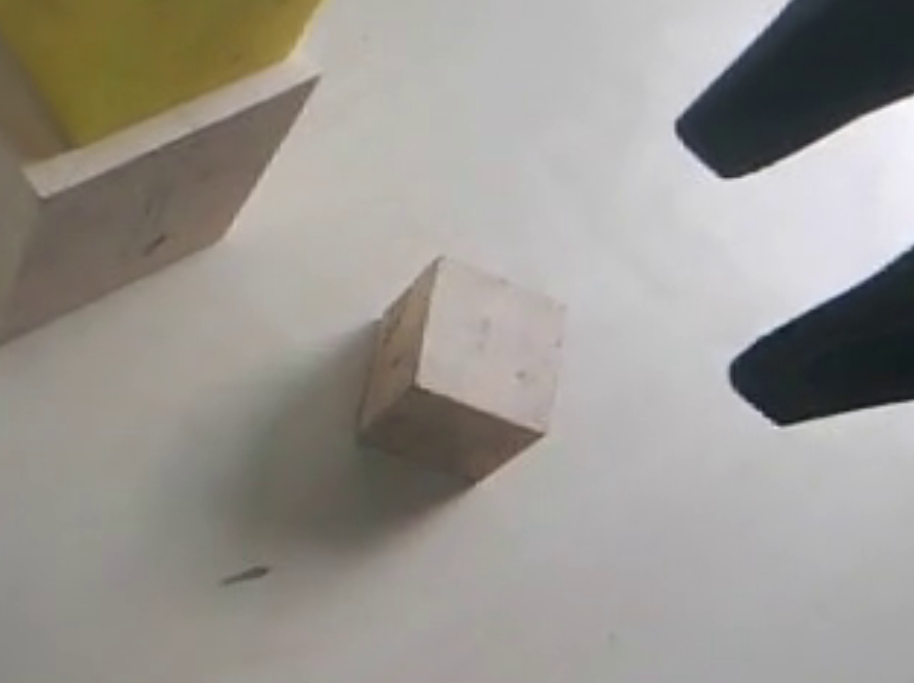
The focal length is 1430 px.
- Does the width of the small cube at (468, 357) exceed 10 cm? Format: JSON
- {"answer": false}
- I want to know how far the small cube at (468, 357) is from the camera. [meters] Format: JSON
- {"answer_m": 0.365}
